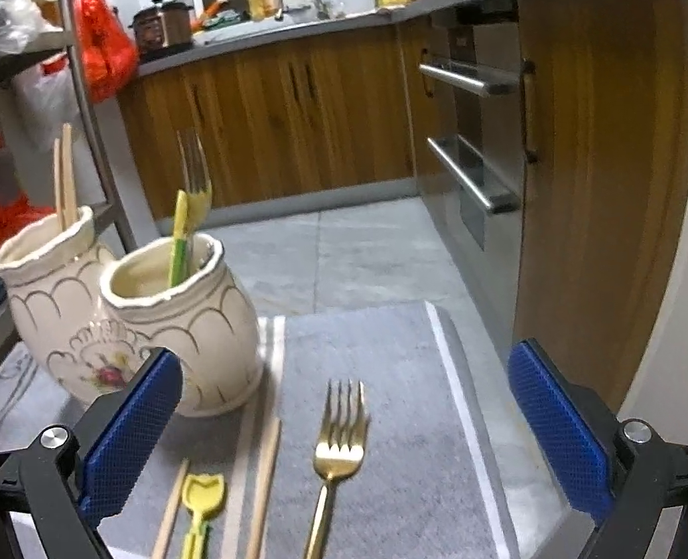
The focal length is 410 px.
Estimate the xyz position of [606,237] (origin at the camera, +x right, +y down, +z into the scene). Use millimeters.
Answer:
(289, -39, 383)

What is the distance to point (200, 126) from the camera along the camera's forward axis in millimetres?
1532

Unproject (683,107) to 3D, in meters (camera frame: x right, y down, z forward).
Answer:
(0.267, -0.125, 0.215)

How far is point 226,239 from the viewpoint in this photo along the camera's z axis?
5.553ft

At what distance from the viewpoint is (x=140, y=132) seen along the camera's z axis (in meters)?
1.525

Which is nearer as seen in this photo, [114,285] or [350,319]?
[114,285]

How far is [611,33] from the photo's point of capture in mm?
274

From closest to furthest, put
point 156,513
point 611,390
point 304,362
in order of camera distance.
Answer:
point 156,513 < point 304,362 < point 611,390

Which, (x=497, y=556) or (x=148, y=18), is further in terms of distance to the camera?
(x=148, y=18)

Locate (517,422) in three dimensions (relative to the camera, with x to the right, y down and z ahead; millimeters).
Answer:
(352, 301, 751)

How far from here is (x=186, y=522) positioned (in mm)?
186

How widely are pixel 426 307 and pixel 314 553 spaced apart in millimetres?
202

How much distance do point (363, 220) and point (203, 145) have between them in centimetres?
74.4

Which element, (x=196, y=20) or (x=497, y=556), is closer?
(x=497, y=556)

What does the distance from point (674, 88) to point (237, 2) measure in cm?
226.2

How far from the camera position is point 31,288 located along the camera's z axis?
0.630ft

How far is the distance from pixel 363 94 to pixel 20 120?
125.0 centimetres

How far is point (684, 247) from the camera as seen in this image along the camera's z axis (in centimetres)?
15.2

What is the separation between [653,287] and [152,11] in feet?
6.307

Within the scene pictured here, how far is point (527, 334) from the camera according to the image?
2.252 ft

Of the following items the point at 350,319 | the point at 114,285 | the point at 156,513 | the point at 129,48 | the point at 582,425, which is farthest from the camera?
the point at 129,48

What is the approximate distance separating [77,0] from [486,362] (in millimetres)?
1754

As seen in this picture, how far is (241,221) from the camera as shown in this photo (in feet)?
5.830
